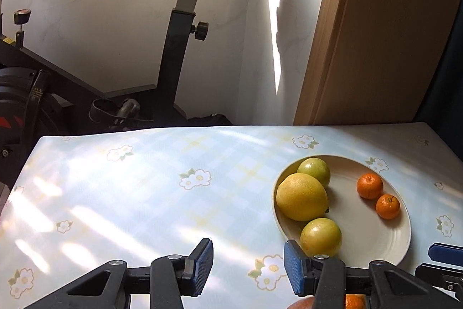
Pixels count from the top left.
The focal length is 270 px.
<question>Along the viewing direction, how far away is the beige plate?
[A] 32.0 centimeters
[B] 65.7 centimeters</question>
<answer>A</answer>
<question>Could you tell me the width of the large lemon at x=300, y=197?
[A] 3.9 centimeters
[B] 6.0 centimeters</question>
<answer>B</answer>
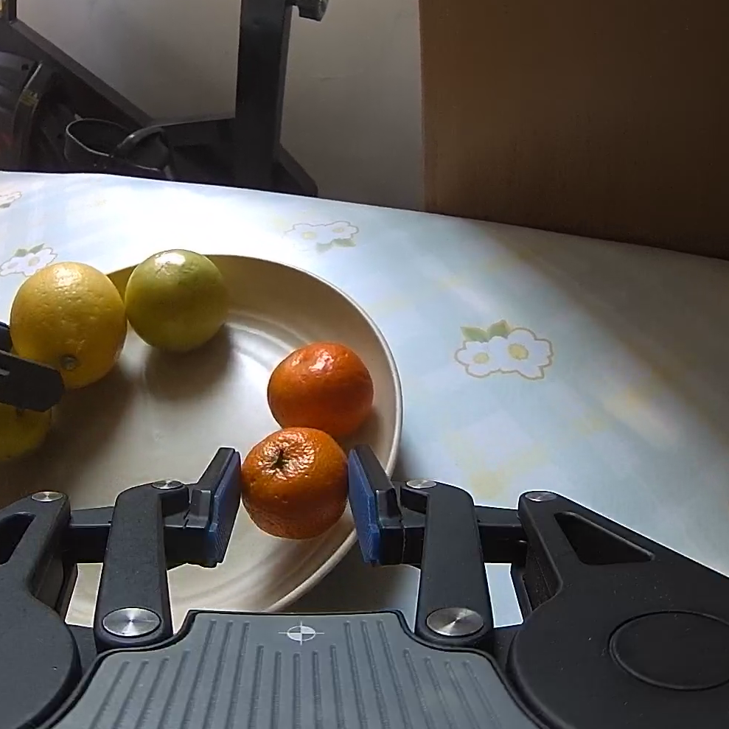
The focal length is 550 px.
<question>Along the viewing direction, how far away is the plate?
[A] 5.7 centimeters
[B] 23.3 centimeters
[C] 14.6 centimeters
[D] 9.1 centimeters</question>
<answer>B</answer>
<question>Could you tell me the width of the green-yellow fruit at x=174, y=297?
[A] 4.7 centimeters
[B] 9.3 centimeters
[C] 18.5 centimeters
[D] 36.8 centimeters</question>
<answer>A</answer>
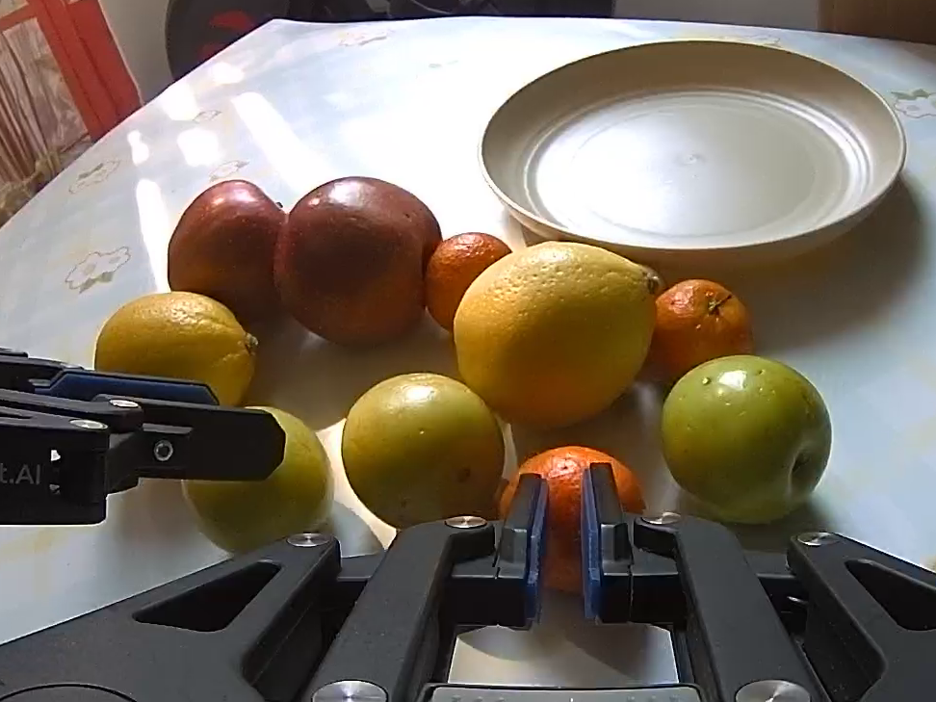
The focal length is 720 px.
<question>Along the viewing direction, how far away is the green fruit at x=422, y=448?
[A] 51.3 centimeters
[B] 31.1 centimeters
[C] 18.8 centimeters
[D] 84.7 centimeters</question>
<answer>C</answer>
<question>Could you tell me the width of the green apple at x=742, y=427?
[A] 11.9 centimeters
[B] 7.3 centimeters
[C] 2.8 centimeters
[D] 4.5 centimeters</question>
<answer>D</answer>
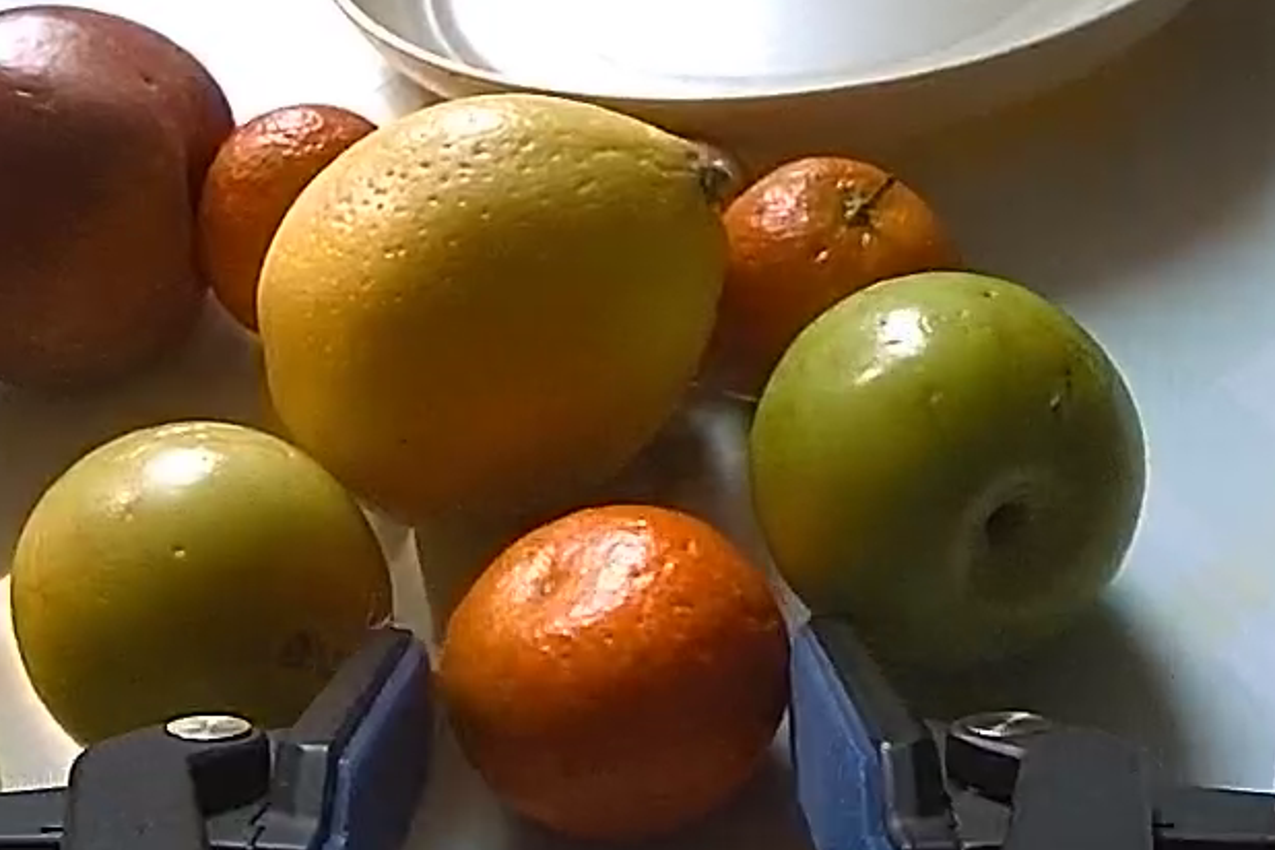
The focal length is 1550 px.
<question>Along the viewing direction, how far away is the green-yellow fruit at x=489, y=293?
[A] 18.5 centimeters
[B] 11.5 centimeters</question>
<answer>A</answer>
